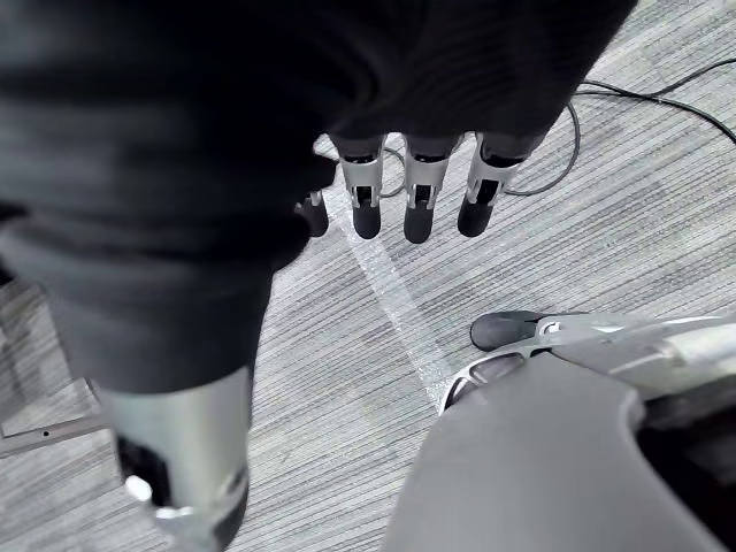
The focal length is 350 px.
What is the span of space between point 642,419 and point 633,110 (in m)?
0.627

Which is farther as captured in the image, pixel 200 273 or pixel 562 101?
pixel 562 101

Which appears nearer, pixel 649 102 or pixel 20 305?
pixel 649 102

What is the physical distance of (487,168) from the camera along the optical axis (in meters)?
0.134

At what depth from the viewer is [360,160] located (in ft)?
0.458

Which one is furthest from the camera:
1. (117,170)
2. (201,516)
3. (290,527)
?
(290,527)

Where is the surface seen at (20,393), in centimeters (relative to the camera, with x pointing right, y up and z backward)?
(-87.0, -26.8, -87.7)

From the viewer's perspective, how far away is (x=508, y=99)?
0.255ft

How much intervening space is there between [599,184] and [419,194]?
50.3 centimetres

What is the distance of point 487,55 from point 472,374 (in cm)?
21.1

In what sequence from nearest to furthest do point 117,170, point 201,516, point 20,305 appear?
point 117,170 → point 201,516 → point 20,305

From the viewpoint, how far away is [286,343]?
0.660 meters

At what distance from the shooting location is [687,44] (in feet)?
1.628

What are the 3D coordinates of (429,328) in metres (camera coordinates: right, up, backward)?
(0.119, -0.065, -0.586)

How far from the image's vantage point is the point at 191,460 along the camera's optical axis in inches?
2.39

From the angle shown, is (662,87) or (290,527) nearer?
(662,87)

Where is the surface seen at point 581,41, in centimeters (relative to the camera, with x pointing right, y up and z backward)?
(4.2, 4.7, -6.5)

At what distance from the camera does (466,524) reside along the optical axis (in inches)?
3.30

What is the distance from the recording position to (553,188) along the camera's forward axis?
1.774ft

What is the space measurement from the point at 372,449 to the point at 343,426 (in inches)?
2.50

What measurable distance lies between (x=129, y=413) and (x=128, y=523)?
0.972 m

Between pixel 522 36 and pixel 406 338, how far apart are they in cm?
55.2

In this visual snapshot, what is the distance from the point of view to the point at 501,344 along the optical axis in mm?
530
